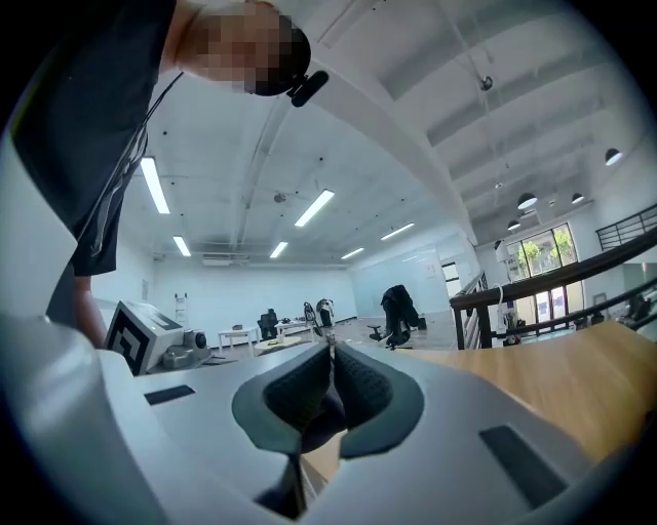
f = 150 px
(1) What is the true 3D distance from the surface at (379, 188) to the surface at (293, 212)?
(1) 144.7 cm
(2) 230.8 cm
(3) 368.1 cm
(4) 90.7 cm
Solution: 2
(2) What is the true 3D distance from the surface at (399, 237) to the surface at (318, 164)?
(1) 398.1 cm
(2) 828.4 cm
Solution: 1
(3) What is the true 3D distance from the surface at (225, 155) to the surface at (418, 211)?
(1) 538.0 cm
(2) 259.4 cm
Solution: 1
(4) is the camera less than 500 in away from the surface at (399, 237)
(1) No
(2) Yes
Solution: 2
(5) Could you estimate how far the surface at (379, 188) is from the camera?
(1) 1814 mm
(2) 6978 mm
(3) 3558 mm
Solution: 3
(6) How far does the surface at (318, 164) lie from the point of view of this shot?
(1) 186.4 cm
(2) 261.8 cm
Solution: 2
